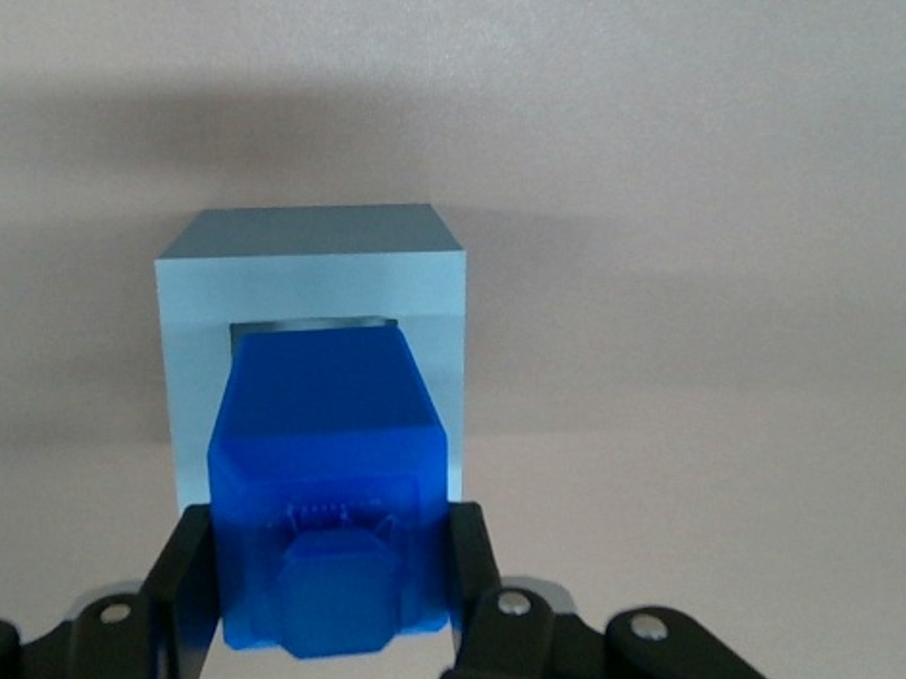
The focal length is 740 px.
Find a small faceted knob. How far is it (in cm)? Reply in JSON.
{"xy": [333, 578], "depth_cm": 13.1}
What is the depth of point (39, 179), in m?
0.280
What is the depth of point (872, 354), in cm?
32.1
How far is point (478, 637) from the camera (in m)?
0.098
